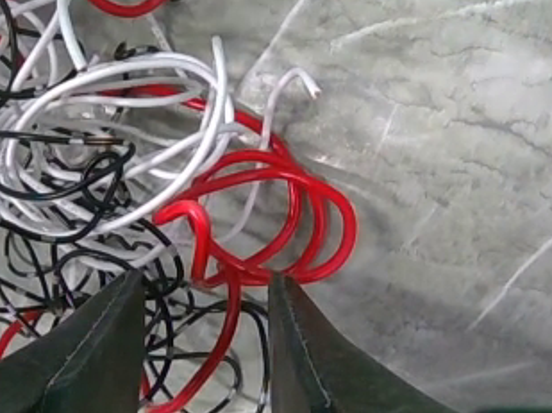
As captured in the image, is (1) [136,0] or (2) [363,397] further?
(1) [136,0]

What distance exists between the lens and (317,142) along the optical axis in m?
0.167

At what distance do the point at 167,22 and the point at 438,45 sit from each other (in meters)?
0.068

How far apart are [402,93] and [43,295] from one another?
126 mm

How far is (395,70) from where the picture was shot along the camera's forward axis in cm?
15.6

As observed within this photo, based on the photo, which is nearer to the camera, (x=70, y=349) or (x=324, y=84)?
(x=70, y=349)

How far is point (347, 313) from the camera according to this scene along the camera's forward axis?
6.82 inches

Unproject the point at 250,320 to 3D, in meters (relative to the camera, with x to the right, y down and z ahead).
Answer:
(-0.007, 0.030, 0.185)

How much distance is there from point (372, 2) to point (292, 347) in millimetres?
85

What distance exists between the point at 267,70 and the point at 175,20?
0.028 m

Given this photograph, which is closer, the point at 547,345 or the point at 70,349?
the point at 70,349

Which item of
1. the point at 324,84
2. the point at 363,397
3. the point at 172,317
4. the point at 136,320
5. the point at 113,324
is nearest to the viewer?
the point at 363,397

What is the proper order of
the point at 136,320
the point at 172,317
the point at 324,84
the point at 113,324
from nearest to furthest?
the point at 113,324 < the point at 136,320 < the point at 324,84 < the point at 172,317

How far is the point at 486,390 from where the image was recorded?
0.164 meters

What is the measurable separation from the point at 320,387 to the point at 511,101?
0.284ft

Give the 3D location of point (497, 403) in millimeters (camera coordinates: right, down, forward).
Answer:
(50, 45, 163)

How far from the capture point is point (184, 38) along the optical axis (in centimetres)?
17.5

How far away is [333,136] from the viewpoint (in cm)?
16.5

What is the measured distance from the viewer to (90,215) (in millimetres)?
152

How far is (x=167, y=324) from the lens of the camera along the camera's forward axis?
188 mm

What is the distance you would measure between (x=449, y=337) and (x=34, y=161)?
0.334 feet

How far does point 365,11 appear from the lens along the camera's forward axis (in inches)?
6.14

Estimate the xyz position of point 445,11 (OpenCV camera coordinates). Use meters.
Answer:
(0.035, -0.041, 0.149)
